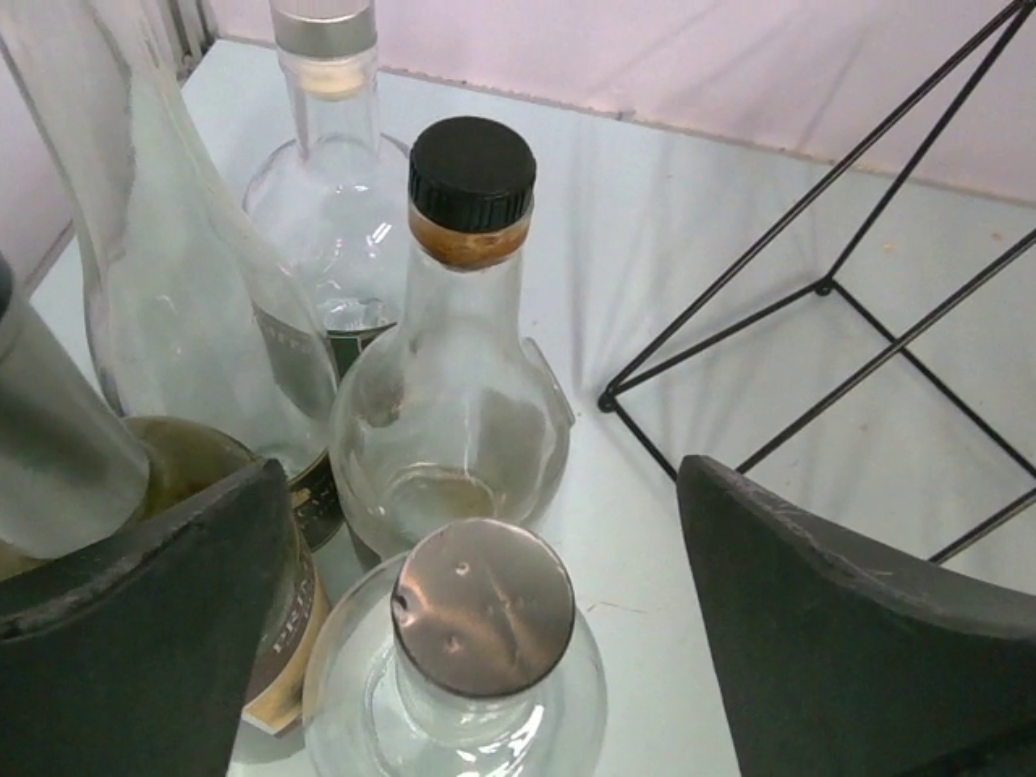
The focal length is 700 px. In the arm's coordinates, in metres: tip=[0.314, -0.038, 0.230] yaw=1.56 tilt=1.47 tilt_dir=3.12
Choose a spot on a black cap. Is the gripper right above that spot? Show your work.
Black cap: pixel (470, 186)
Going straight down, the gripper lands at: (438, 679)
Gap right in the image ~ -0.004 m
Gap up in the image ~ 0.049 m
Image right, in the arm's axes = (cos(yaw), sin(yaw)) = (cos(1.56), sin(1.56)) = (0.011, 1.000)
Image up, in the arm's axes = (-sin(yaw), cos(yaw)) = (-1.000, 0.011)
Move = gap right * image right + gap up * image up = -0.004 * (0.011, 1.000) + 0.049 * (-1.000, 0.011) = (-0.049, -0.003) m
New position = tip + move = (0.314, -0.038) + (-0.049, -0.003) = (0.265, -0.041) m
Length of the move = sqrt((-0.049)**2 + (-0.003)**2) = 0.049 m
Lined up (within 0.02 m)? 0.049 >= 0.02, so no
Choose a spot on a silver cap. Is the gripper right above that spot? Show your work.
Silver cap: pixel (484, 611)
Going straight down, the gripper lands at: (438, 679)
Gap right in the image ~ 0.001 m
Gap up in the image ~ -0.033 m (as if seen from straight overhead; perspective puts the point's pixel above the landing spot)
Image right, in the arm's axes = (cos(yaw), sin(yaw)) = (cos(1.56), sin(1.56)) = (0.011, 1.000)
Image up, in the arm's axes = (-sin(yaw), cos(yaw)) = (-1.000, 0.011)
Move = gap right * image right + gap up * image up = 0.001 * (0.011, 1.000) + (-0.033) * (-1.000, 0.011) = (0.033, 0.001) m
New position = tip + move = (0.314, -0.038) + (0.033, 0.001) = (0.347, -0.037) m
Length of the move = sqrt(0.033**2 + 0.001**2) = 0.033 m
Lined up (within 0.02 m)? 0.033 >= 0.02, so no
